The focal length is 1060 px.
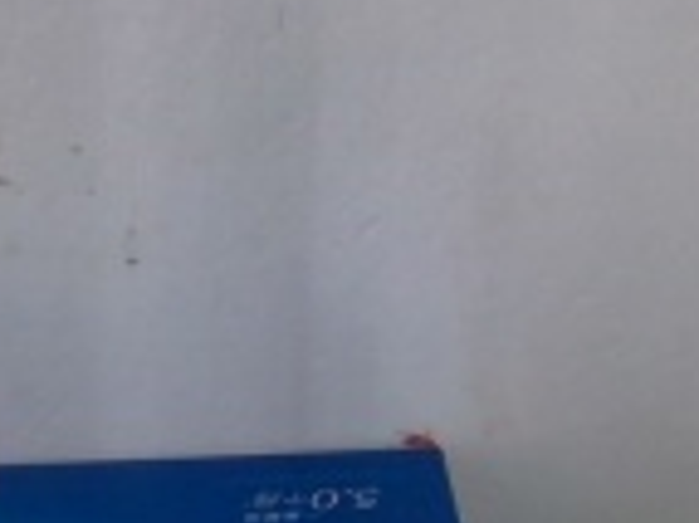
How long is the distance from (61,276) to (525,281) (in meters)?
0.124

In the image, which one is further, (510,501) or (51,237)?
(510,501)

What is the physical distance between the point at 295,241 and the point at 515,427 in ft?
0.268

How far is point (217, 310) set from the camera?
0.938 ft

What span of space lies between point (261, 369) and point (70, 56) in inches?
3.77

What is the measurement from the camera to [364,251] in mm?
283

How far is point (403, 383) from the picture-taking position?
0.293 metres

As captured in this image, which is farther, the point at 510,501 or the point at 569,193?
the point at 510,501

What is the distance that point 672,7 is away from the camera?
269mm

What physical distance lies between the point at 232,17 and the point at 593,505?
170 mm

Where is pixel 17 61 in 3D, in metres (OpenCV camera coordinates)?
(-0.083, -0.050, 0.267)

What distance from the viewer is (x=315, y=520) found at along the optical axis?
259mm

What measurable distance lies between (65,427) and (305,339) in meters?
0.071

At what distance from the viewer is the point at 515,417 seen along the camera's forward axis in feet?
0.975

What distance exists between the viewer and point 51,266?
281mm

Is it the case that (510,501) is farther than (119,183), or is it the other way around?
(510,501)

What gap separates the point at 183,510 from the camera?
0.267 meters

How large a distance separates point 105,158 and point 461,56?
95 millimetres

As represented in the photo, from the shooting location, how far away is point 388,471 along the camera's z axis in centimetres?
28.6

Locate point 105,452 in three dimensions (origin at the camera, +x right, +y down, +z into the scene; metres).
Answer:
(-0.068, 0.053, 0.296)

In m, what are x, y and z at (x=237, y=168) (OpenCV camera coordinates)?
(-0.029, -0.024, 0.276)
